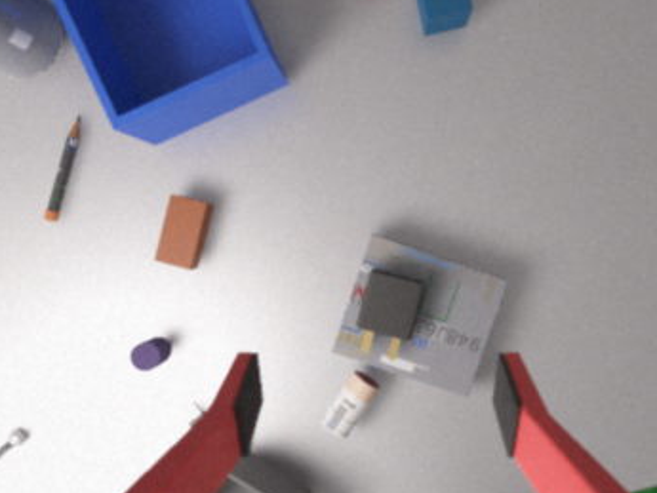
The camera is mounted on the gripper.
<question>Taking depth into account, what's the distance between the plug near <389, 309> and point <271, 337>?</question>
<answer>0.115 m</answer>
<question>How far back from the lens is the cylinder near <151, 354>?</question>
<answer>0.443 m</answer>
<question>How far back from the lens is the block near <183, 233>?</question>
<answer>0.443 m</answer>
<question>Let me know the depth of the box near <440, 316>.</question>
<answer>0.414 m</answer>
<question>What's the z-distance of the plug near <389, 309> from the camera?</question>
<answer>0.399 m</answer>
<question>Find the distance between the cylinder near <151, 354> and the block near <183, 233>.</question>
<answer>0.103 m</answer>
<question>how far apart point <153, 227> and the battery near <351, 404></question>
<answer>0.225 m</answer>
